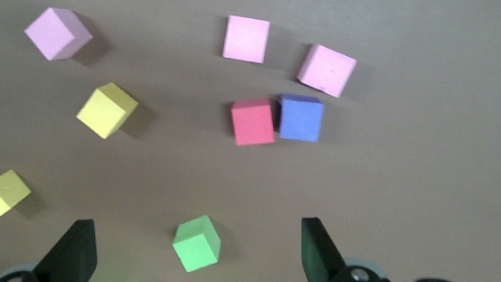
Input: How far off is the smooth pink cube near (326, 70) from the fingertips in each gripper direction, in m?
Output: 0.167 m to the right; 0.054 m up; 0.361 m forward
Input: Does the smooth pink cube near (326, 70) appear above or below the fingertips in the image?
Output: Above
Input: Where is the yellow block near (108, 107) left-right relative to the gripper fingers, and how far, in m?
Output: 0.168 m to the left
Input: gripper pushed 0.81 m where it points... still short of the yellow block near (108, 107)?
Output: No
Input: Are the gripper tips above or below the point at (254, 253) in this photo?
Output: Above
